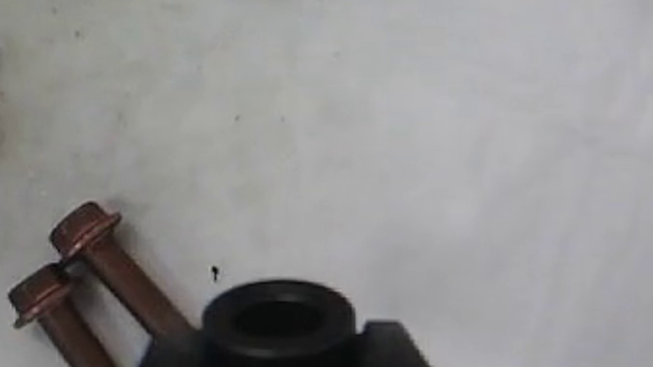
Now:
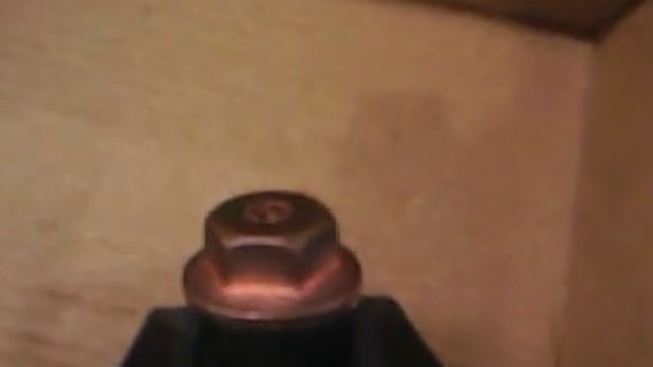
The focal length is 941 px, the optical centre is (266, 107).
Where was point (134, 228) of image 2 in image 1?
out of view
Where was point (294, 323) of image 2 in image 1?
moved
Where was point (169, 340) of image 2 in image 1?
on the gripper
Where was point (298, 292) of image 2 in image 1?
moved
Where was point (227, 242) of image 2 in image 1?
moved
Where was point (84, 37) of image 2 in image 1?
out of view
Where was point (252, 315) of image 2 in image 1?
moved
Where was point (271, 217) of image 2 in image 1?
moved
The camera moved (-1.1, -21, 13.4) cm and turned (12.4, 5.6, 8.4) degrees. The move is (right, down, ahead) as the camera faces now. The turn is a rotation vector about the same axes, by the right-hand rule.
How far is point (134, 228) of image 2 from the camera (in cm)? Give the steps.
In image 1: out of view, so can't triangulate
Estimated depth ≈ 19.4 cm
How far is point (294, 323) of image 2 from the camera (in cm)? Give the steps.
In image 1: it moved, so can't triangulate
Estimated depth ≈ 10.3 cm
